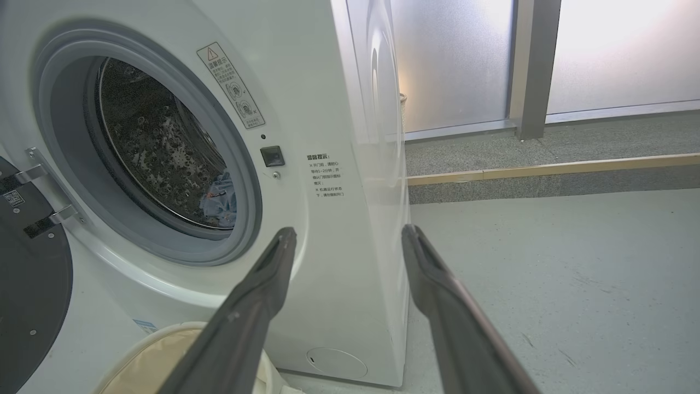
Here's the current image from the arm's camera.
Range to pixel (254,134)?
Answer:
0.295 meters
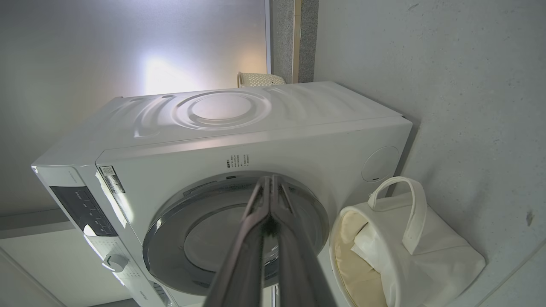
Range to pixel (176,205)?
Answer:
0.443 meters
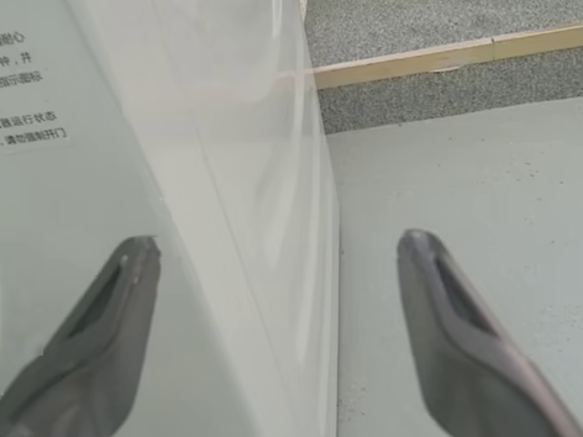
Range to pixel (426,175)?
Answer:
0.865 meters
